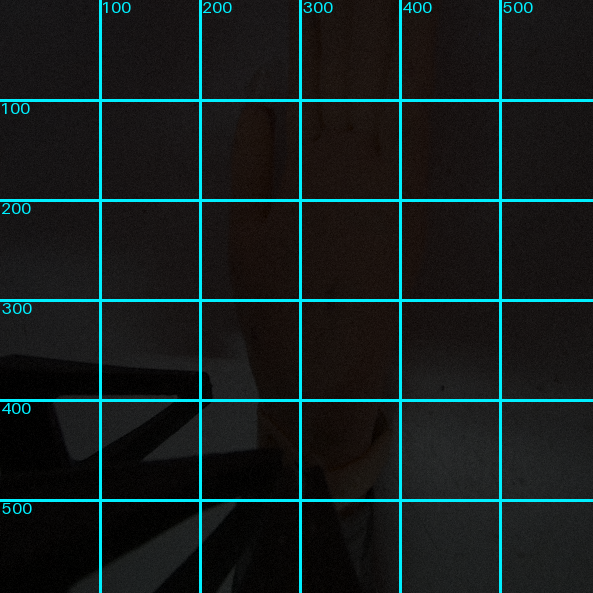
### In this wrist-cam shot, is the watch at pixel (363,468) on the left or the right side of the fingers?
right

